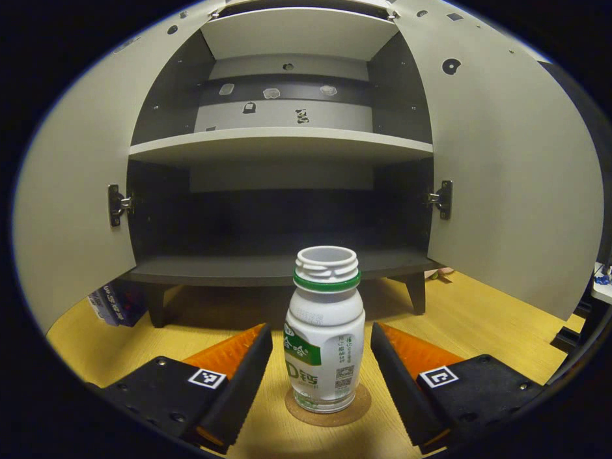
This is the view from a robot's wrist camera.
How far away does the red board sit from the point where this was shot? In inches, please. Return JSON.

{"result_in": null}

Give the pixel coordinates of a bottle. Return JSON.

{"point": [324, 334]}

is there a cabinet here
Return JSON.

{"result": true}

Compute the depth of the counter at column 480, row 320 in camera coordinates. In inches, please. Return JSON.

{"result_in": 10}

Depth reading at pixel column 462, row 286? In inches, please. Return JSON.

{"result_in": 15}

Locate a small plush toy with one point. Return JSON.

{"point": null}

